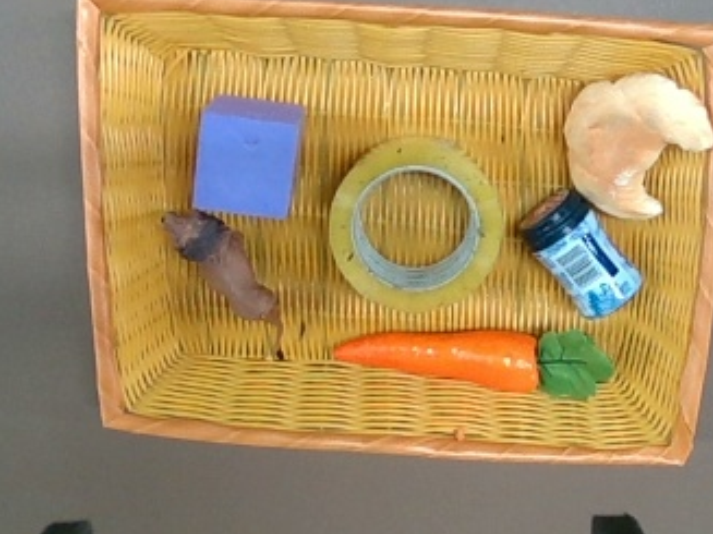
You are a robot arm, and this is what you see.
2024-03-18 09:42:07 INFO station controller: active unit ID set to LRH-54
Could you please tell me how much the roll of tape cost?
Can't tell from the photo
Tell me the distance from the viewpoint to the purple cube near x=247, y=155. A rough figure will do.
52 centimetres.
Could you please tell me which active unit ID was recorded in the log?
The active unit ID was LRH-54.
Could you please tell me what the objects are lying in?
A yellow wicker basket
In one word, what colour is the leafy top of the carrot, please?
Green
